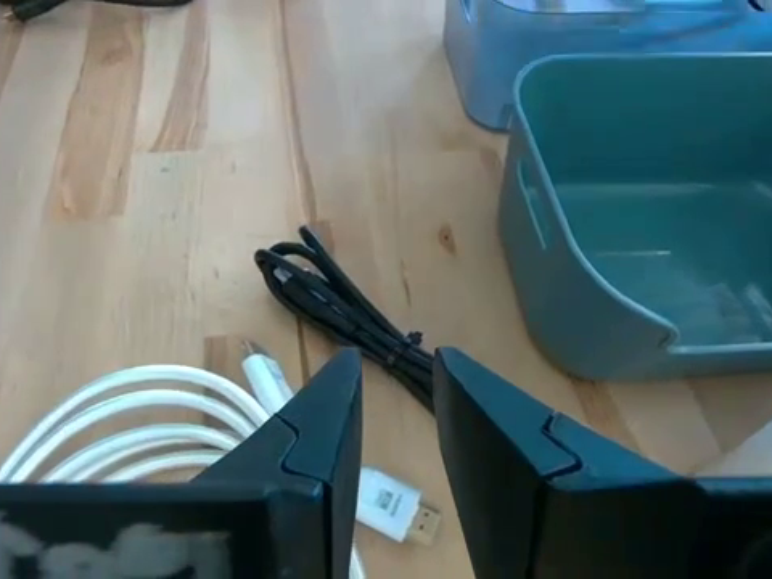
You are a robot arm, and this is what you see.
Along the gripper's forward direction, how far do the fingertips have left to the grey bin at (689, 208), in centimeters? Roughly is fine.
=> 21 cm
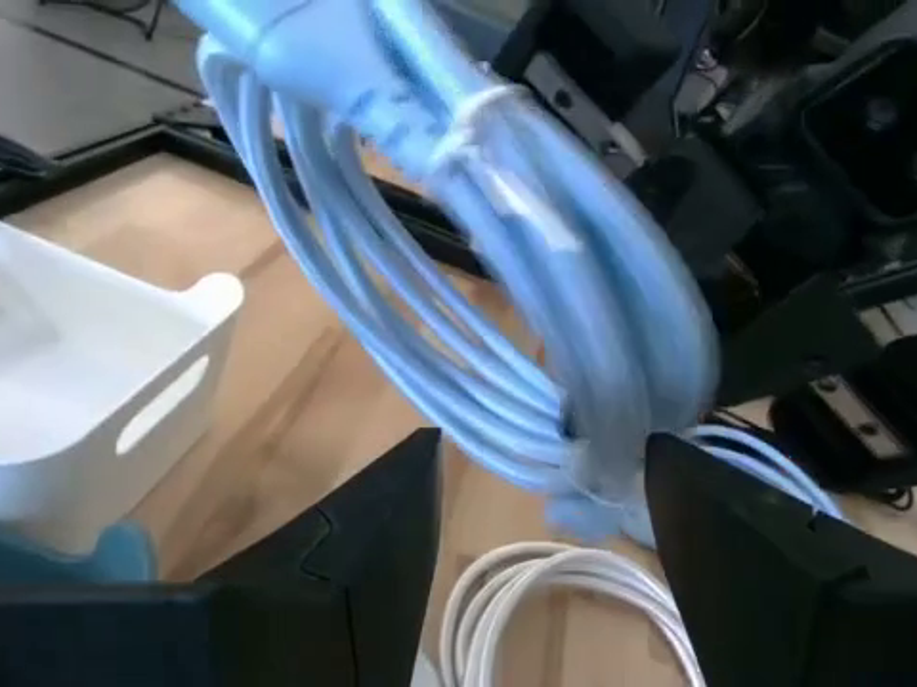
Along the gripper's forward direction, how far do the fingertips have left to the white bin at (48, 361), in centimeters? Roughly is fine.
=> 20 cm
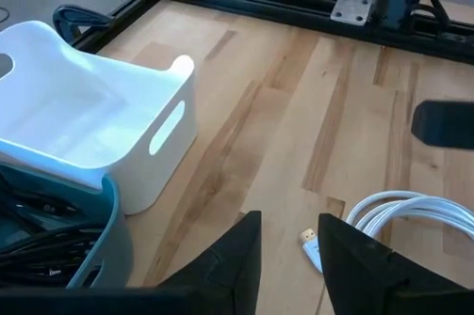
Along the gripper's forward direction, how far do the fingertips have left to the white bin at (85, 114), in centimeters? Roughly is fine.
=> 24 cm
